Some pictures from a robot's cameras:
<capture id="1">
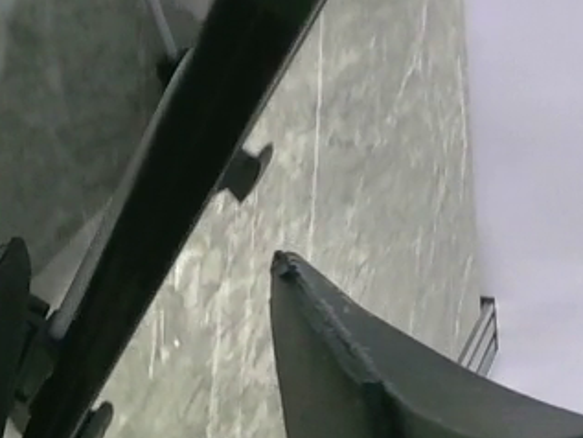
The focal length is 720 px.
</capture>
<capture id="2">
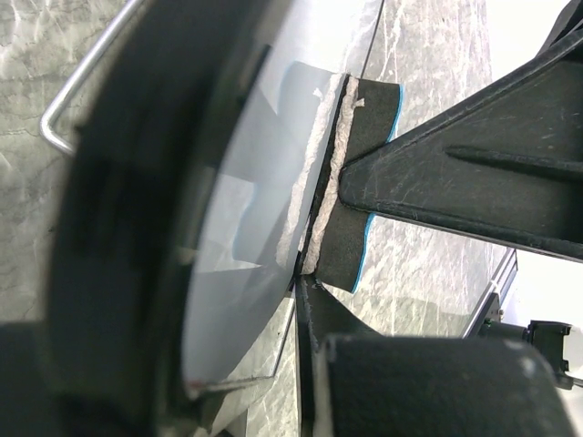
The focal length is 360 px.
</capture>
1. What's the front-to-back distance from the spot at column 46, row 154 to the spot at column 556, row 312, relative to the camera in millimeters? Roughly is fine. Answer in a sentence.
Along the optical axis, the spot at column 556, row 312 is offset behind the spot at column 46, row 154 by 633 millimetres.
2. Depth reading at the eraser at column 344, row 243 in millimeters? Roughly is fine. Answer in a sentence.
Measured from the camera, the eraser at column 344, row 243 is 123 millimetres away.
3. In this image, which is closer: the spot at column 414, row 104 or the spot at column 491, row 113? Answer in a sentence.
Of the spot at column 414, row 104 and the spot at column 491, row 113, the one in front from the camera's view is the spot at column 491, row 113.
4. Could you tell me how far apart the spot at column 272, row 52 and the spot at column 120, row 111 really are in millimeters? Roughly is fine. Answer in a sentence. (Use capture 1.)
The actual distance between the spot at column 272, row 52 and the spot at column 120, row 111 is close to 189 millimetres.
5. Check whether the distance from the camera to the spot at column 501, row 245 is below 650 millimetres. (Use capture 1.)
Nope.
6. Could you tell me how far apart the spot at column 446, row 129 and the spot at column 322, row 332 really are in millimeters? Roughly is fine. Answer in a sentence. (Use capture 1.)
Between the spot at column 446, row 129 and the spot at column 322, row 332, the distance is 653 millimetres.
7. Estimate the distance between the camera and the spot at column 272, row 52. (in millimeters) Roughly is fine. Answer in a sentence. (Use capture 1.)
Along the camera's viewing axis, the spot at column 272, row 52 is 108 millimetres out.
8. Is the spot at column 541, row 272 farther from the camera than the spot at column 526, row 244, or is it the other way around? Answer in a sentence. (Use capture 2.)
Between the spot at column 526, row 244 and the spot at column 541, row 272, the one that lies farther from the camera is the spot at column 541, row 272.
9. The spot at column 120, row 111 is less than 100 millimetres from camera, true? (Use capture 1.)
Nope.
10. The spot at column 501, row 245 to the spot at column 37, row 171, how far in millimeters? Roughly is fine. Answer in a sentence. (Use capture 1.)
The straight-line distance between the spot at column 501, row 245 and the spot at column 37, row 171 is 766 millimetres.
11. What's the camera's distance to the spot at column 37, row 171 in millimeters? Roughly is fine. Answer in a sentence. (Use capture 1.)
Along the camera's viewing axis, the spot at column 37, row 171 is 244 millimetres out.
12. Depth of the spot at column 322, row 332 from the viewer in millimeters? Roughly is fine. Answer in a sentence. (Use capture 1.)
Judging by eye, the spot at column 322, row 332 is 108 millimetres from the camera.
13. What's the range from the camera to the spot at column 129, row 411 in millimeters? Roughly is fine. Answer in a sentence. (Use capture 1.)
The camera sees the spot at column 129, row 411 at a depth of 298 millimetres.
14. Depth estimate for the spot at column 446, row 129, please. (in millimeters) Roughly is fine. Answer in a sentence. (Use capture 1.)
The spot at column 446, row 129 lies at roughly 736 millimetres from the camera.
